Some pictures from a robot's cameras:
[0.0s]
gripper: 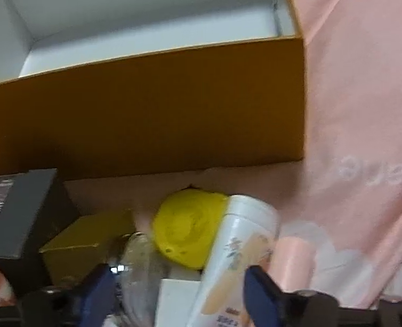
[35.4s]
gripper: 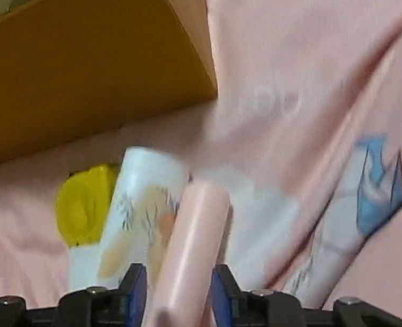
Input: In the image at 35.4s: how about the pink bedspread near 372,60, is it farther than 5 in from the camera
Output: yep
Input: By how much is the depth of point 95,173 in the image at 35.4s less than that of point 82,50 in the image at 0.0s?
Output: 6.7 in
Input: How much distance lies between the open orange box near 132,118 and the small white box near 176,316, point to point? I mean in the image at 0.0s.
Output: 5.1 in
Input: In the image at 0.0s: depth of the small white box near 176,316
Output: 9.2 in
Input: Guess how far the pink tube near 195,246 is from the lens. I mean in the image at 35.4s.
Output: 8.1 in
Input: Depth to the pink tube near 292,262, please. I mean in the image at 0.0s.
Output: 9.3 in
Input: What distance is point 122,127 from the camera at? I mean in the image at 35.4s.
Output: 11.0 in
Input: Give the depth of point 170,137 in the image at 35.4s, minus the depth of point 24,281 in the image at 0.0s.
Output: 1.6 in
